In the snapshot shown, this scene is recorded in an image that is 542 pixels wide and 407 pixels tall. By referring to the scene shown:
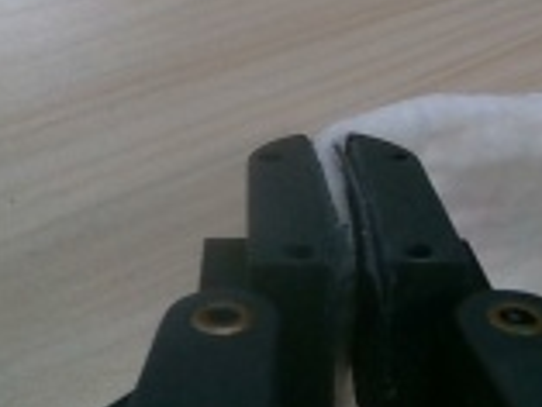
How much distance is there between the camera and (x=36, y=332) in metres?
0.144

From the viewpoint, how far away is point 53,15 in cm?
19.6

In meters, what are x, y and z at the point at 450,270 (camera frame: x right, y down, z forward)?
(0.019, 0.007, 0.079)

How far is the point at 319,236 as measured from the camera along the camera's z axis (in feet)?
0.274

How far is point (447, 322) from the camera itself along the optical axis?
0.076 meters

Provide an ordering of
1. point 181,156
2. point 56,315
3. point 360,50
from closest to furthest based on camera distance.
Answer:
1. point 56,315
2. point 181,156
3. point 360,50

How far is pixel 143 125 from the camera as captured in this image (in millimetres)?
180

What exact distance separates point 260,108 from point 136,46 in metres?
0.038

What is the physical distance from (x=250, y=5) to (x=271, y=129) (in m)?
0.050

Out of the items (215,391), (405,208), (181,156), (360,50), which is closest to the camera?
(215,391)

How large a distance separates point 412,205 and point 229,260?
0.023m

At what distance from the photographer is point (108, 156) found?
172 millimetres

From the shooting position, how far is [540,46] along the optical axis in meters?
0.238

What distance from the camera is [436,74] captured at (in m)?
0.218

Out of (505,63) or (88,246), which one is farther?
(505,63)

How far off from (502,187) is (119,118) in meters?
0.099

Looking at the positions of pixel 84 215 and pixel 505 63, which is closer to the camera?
pixel 84 215

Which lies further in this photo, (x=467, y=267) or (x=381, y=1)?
(x=381, y=1)

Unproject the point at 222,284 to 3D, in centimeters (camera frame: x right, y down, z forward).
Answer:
(-0.5, 0.9, 8.5)

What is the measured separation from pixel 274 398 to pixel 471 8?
20.7cm

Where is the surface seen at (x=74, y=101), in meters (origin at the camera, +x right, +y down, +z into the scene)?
(-0.048, -0.025, 0.180)

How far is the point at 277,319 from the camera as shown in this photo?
73 millimetres

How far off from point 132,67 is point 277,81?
0.128 ft
